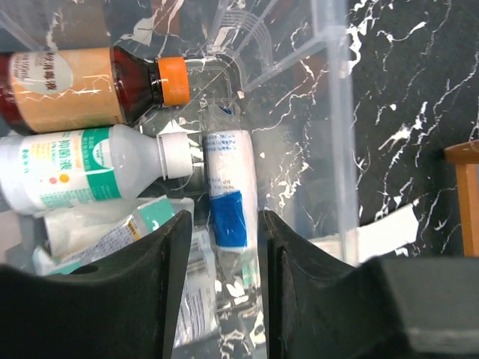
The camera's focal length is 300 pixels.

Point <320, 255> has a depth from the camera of 8.5 centimetres.
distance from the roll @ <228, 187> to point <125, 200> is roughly 6.5 centimetres
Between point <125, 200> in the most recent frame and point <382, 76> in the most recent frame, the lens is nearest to point <125, 200> in the most recent frame.
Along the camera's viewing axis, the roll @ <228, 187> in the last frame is 19.1 centimetres out.
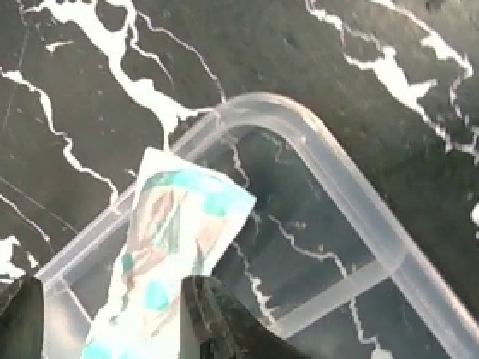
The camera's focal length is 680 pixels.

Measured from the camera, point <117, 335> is 20.4 centimetres away.
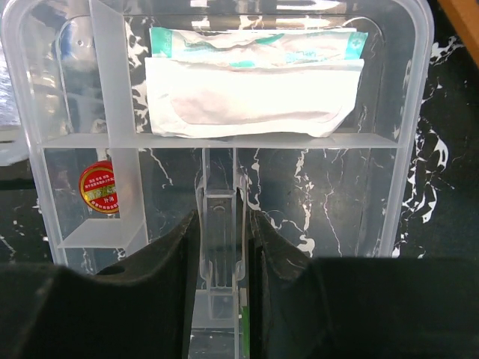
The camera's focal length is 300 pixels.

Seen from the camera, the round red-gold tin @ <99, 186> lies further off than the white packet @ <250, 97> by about 2.1 centimetres.
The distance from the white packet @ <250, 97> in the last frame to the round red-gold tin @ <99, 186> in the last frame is 8.3 centimetres.
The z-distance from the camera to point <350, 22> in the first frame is 23.7 centimetres.
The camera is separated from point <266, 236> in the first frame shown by 11.1 centimetres.
